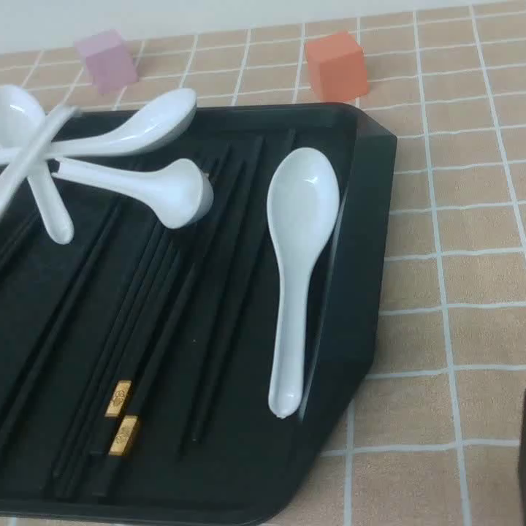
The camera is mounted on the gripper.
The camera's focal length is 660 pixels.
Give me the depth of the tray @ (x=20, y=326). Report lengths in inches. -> 14.7 in
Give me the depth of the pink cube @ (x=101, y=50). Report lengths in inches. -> 21.2 in
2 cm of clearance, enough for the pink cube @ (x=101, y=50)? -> no
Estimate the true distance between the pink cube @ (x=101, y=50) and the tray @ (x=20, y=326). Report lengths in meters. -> 0.268 m
